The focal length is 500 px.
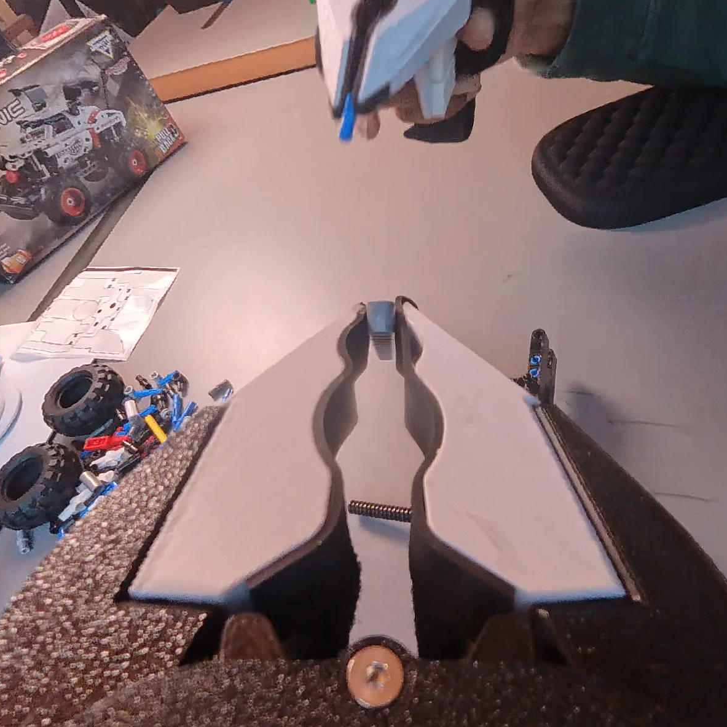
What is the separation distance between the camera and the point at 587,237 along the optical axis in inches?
12.97

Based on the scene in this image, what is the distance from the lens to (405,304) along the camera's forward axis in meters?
0.14

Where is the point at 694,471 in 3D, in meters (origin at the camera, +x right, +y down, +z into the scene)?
(0.157, 0.051, 0.223)

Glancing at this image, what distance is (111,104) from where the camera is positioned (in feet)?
1.83

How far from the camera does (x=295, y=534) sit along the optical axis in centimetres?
7.2

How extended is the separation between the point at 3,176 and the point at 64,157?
0.06 metres

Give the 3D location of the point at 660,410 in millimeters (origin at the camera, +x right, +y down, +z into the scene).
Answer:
(154, 25, 245)

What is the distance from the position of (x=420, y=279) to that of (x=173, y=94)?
0.58 m

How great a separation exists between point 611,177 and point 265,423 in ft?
1.08

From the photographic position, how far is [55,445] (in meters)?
0.34

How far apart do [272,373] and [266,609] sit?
52 millimetres

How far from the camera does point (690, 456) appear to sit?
0.23 m

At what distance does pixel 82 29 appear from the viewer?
0.52 m

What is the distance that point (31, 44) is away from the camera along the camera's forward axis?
53.8cm

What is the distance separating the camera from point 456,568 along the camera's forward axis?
0.07m

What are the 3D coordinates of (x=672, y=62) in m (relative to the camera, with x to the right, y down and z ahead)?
(0.195, -0.187, 0.299)

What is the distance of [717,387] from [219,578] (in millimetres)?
267

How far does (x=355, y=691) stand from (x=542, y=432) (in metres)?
0.06
